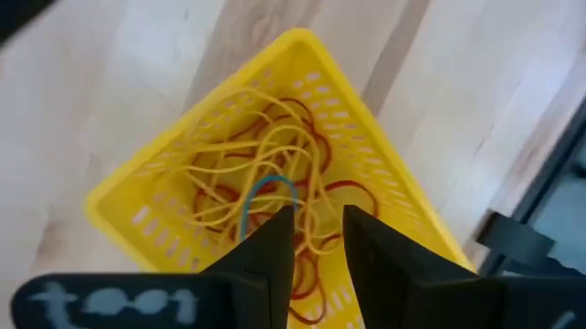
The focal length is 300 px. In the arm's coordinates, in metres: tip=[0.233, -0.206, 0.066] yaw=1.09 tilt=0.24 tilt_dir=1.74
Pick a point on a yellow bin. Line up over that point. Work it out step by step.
Yellow bin: at (294, 71)
Going straight down, the gripper lands at: (291, 177)
Error right in the image ≈ -0.001 m
Error up in the image ≈ 0.058 m
Image right, in the arm's axes = (cos(yaw), sin(yaw)) = (cos(1.09), sin(1.09)) = (0.462, 0.887)
Image up, in the arm's axes = (-sin(yaw), cos(yaw)) = (-0.887, 0.462)
Move = error right × image right + error up × image up = -0.001 × (0.462, 0.887) + 0.058 × (-0.887, 0.462) = (-0.052, 0.026) m
Goal = tip + move = (0.233, -0.206) + (-0.052, 0.026) = (0.181, -0.180) m
Length of the move = √((-0.052)² + 0.026²) = 0.058 m
Lined up to begin with (within 0.02 m)? 0.058 ≥ 0.02, so no
